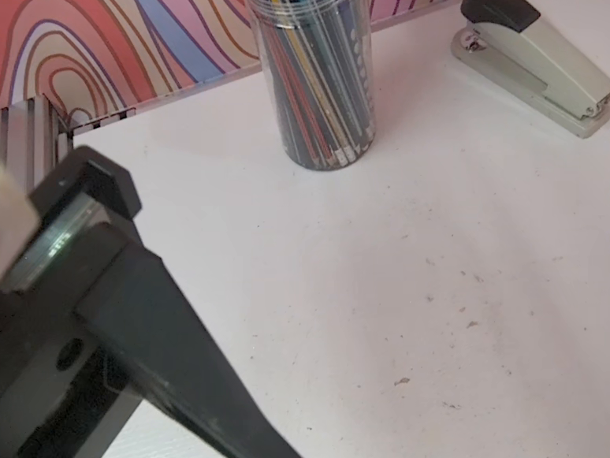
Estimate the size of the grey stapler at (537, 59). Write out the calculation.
Real span ≈ 14.5 cm
Edges: (461, 7), (609, 108)
Span in the image = √((609 - 461)² + (108 - 7)²) = 179 px
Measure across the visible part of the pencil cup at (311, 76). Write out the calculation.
Real span ≈ 7.7 cm
Edges: (270, 86), (370, 64)
Span in the image = √((370 - 270)² + (86 - 64)²) = 102 px
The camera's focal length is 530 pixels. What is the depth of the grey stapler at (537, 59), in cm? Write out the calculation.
Depth = focal length × real span / span in the image = 530 × 14.5 / 179 = 42.9 cm
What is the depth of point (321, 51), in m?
0.369
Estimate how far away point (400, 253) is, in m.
0.414
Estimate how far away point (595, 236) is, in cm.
39.2
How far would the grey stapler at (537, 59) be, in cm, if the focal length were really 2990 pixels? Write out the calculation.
Depth = focal length × real span / span in the image = 2990 × 14.5 / 179 = 242.2 cm
